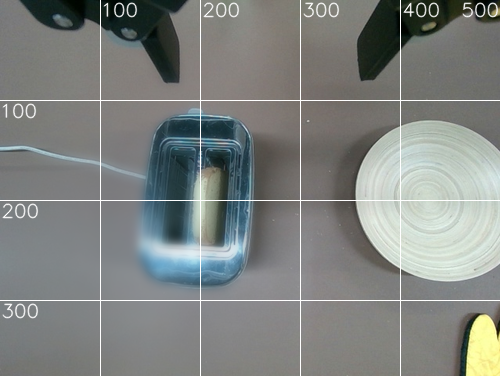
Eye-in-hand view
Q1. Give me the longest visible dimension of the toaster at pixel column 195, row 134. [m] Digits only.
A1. 0.25

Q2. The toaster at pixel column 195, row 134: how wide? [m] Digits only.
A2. 0.16

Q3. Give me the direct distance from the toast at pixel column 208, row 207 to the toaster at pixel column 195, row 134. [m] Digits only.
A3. 0.12

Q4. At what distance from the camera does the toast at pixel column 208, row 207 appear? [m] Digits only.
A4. 0.40

